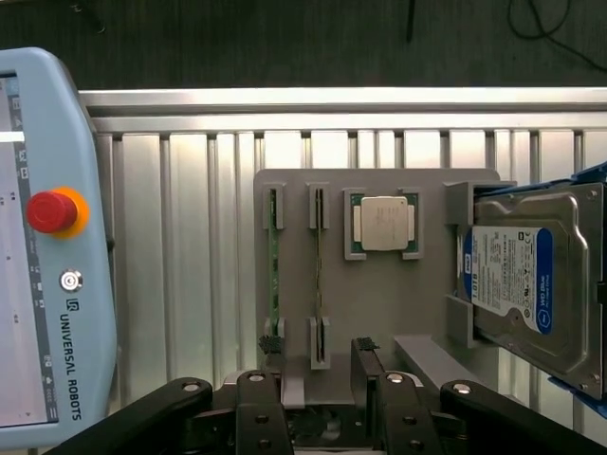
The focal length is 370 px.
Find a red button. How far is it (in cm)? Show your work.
Location: (51, 212)
Opposite edges: (51, 191), (51, 232)
Size in pixels = 232 - 191 = 41 px
Actual size ~ 2.7 cm
Depth = focal length * actual size / size in pixels = 370 * 2.7 / 41 = 24.4 cm
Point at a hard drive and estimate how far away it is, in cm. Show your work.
Location: (532, 277)
Opposite edges: (531, 187), (531, 363)
Size in pixels = 363 - 187 = 176 px
Actual size ~ 10.3 cm
Depth = focal length * actual size / size in pixels = 370 * 10.3 / 176 = 21.7 cm
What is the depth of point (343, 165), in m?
0.32
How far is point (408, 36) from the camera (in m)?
1.17
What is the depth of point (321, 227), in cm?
29.2
